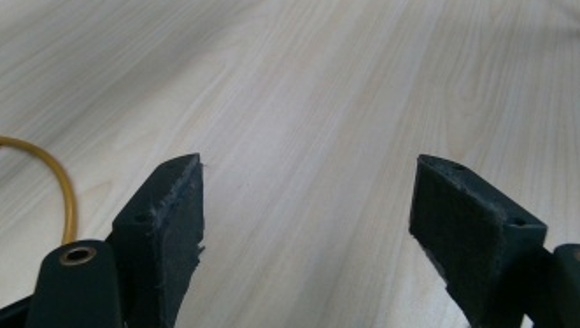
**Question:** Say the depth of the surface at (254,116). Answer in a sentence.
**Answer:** In this image, the depth of the surface at (254,116) is roughly 9.4 in.

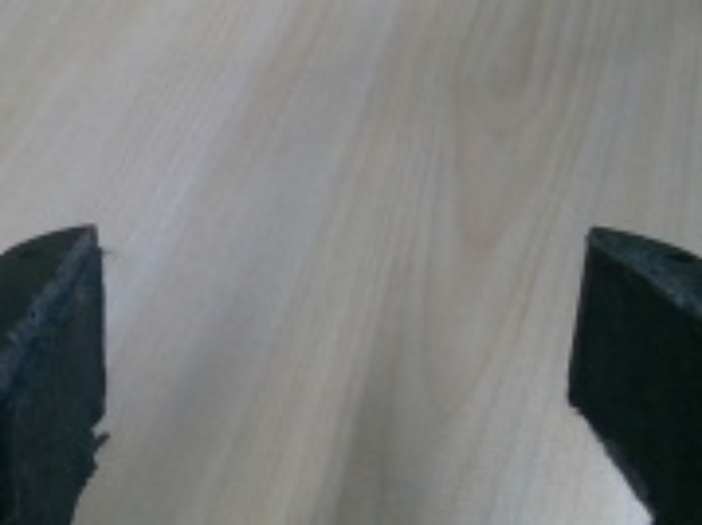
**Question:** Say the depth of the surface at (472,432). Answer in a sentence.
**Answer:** In this image, the depth of the surface at (472,432) is roughly 7.0 in.

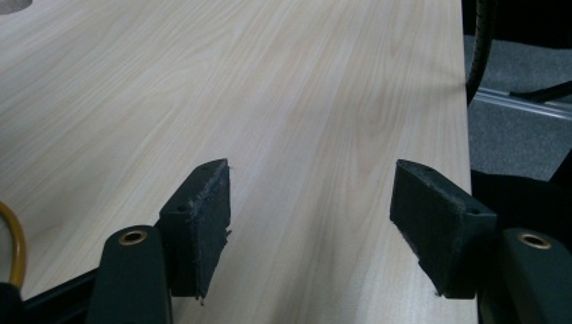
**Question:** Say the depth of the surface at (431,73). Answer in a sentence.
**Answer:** In this image, the depth of the surface at (431,73) is roughly 10.7 in.

